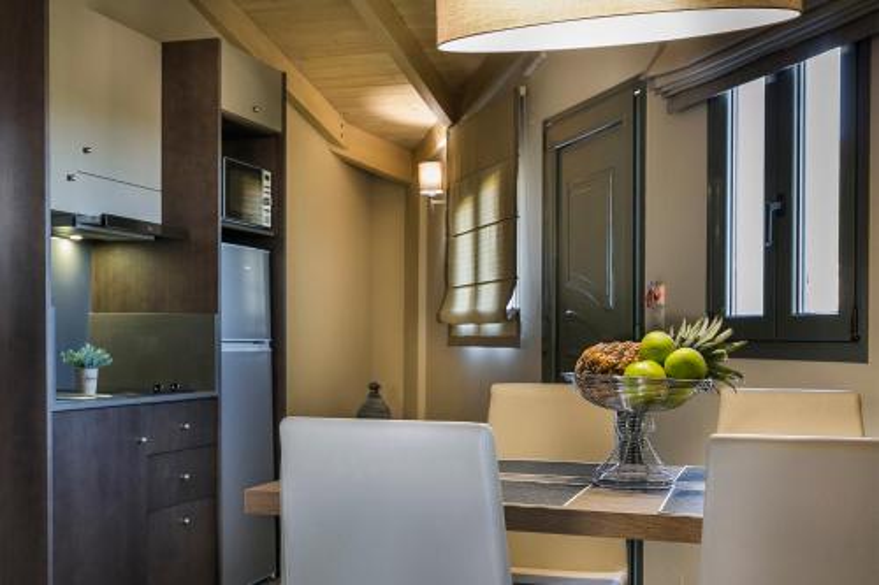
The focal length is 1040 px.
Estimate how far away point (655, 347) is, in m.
2.111
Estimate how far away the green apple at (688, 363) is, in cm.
205.9
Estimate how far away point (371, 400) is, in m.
7.258
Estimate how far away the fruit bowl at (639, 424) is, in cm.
215.0
